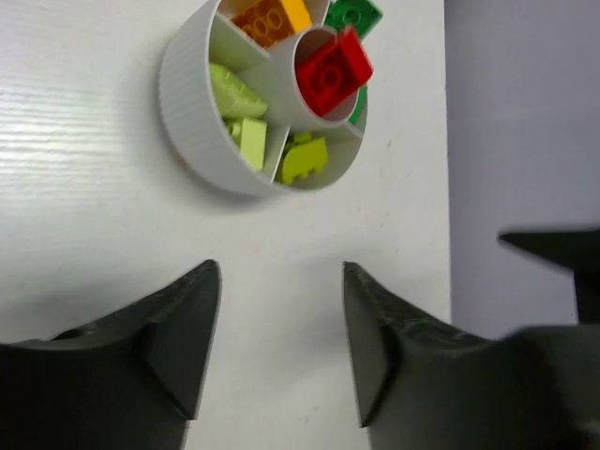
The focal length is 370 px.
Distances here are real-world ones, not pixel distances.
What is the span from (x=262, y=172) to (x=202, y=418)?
0.734 feet

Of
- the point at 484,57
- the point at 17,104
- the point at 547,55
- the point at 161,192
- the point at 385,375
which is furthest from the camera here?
the point at 484,57

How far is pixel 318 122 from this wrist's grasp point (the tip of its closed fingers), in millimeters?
121

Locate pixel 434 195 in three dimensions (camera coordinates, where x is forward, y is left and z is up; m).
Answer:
(0.573, -0.221, 0.052)

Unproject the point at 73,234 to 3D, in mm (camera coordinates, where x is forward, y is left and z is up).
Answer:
(247, 148, -4)

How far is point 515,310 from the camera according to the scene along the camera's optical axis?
603 millimetres

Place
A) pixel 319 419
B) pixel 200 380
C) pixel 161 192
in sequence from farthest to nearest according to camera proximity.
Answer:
pixel 319 419, pixel 161 192, pixel 200 380

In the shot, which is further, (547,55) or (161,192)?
(547,55)

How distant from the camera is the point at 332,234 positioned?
41.9 cm

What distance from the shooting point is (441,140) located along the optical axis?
1.902 feet

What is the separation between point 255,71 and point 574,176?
1.694 feet

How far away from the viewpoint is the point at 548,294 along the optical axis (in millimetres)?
565

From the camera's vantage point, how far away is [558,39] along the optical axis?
0.520 meters

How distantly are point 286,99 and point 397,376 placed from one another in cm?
19.1

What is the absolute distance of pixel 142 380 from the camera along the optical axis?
7.7cm

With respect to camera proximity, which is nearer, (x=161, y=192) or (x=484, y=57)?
(x=161, y=192)

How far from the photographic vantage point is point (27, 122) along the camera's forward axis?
227 millimetres

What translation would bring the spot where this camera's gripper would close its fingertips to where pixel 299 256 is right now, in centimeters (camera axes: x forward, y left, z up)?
(23.8, -1.2, -1.2)

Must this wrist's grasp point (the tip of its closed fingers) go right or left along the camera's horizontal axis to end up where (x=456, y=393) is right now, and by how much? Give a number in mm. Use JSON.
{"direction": "right", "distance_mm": 29}

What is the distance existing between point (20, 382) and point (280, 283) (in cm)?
32.7

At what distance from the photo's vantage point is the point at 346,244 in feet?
1.432

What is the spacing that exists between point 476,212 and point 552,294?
16.9 cm

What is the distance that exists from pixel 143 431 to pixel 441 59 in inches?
25.12

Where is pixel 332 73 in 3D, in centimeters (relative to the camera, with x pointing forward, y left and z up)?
(23.0, -2.5, 9.7)

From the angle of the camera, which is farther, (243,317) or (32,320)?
(243,317)

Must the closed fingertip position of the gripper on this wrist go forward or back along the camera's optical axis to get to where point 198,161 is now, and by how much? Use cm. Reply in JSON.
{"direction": "forward", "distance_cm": 11.1}

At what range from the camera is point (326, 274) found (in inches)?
16.36
